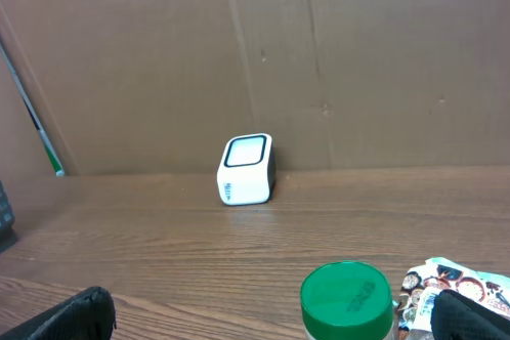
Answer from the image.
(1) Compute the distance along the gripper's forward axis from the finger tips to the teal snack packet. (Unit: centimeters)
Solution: roughly 11.8 centimetres
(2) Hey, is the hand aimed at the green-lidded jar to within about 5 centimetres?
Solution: no
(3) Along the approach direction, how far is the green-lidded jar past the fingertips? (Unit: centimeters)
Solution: roughly 9.2 centimetres
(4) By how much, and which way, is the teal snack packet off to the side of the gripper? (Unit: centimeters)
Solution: right 17.1 centimetres
